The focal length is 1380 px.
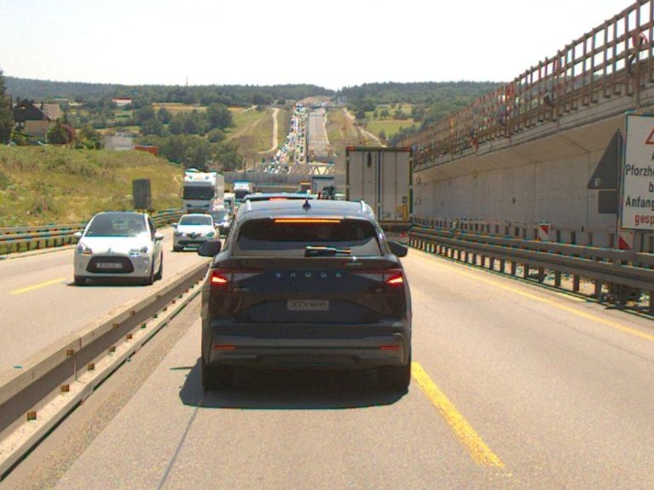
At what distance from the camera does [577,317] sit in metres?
20.6

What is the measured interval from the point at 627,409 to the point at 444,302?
12581mm

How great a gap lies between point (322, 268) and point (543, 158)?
41.8 metres

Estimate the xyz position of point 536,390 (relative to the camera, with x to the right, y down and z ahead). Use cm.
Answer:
(184, 121, 1213)

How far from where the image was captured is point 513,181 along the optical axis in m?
58.7

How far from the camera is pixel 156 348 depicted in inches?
617

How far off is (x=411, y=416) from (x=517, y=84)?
42.1 m

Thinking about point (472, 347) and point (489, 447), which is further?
point (472, 347)

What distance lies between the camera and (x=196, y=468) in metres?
8.19

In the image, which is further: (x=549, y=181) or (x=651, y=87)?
(x=549, y=181)

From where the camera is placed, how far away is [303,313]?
36.1ft

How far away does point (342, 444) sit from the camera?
919 cm

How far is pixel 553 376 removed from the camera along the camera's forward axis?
13103 millimetres

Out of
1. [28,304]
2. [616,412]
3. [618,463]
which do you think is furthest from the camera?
[28,304]

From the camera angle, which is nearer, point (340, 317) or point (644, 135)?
point (340, 317)

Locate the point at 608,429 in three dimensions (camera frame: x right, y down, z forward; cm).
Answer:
(202, 126, 995)

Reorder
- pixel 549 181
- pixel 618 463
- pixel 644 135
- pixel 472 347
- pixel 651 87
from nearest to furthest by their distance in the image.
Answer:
1. pixel 618 463
2. pixel 472 347
3. pixel 644 135
4. pixel 651 87
5. pixel 549 181

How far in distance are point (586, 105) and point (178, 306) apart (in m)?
21.3

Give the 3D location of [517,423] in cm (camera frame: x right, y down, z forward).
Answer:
(138, 124, 1006)

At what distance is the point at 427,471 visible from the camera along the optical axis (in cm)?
825

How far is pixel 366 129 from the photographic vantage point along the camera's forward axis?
5312cm

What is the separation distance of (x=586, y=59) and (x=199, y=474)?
32.6 metres

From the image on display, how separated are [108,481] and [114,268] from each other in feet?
74.0
